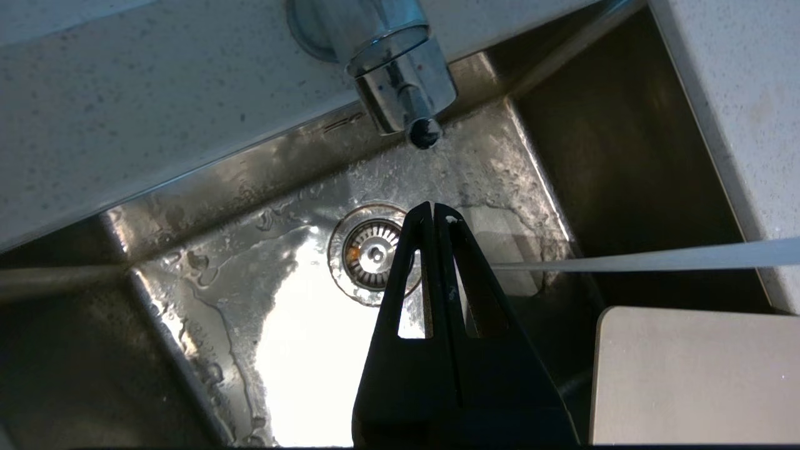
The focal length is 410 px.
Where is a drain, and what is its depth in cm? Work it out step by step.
Position in the image: (365, 238)
Edges: (349, 296), (374, 204)
Size in the image = √((374 - 349)² + (296 - 204)²) = 95 px
Real size ≈ 10.3 cm
Depth = focal length · real size / size in the image = 410 · 10.3 / 95 = 44.5 cm
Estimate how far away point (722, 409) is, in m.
0.310
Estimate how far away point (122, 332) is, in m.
0.337
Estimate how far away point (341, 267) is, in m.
0.437
